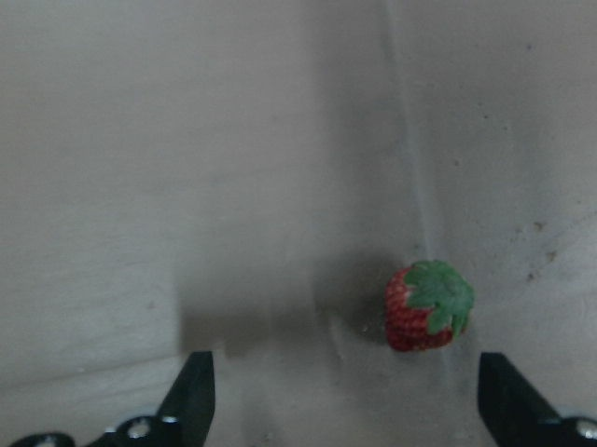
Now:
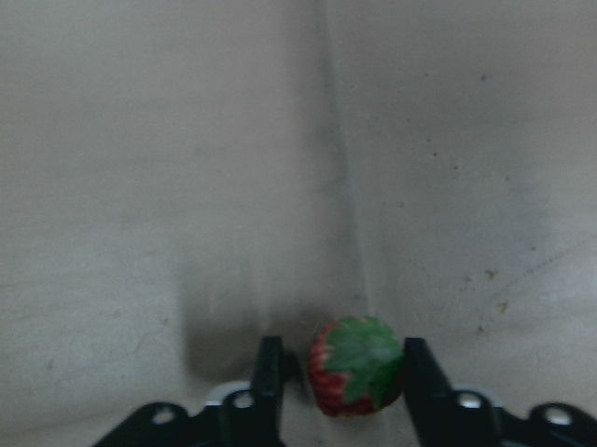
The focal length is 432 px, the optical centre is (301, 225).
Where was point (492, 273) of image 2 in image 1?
[541, 225]
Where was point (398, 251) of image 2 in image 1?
[454, 205]
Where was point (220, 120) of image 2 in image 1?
[294, 90]
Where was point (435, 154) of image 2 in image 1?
[485, 117]
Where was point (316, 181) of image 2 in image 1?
[379, 142]
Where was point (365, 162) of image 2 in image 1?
[422, 125]
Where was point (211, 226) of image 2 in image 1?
[288, 184]
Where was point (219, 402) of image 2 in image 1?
on the gripper
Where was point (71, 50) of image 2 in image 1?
[165, 32]
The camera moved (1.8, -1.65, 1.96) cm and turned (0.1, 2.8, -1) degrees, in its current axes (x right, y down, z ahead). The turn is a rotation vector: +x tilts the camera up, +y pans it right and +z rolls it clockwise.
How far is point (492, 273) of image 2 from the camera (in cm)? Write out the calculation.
In image 1: (541, 225)
Lens distortion: small
Corrected for the turn = (541, 225) rotated by (-0.1, -2.8, 1) degrees = (514, 230)
Parallax in y = 230 - 273 = -43 px
Pixels from centre = 230 - 225 = 5 px
Depth = (focal length × move down - pixels from centre × move ahead) / parallax = (432 × (-1.65) - 5 × 1.96) / (-43) = (-712.8 - 9.8) / (-43) = -722.6 / (-43) = 16.8 cm
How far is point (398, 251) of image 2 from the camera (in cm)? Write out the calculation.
In image 1: (454, 205)
Lens distortion: small
Corrected for the turn = (454, 205) rotated by (-0.1, -2.8, 1) degrees = (431, 209)
Parallax in y = 209 - 251 = -42 px
Pixels from centre = 209 - 225 = -16 px
Depth = (focal length × move down - pixels from centre × move ahead) / parallax = (432 × (-1.65) - (-16) × 1.96) / (-42) = (-712.8 - (-31.36)) / (-42) = -681.44 / (-42) = 16.2 cm
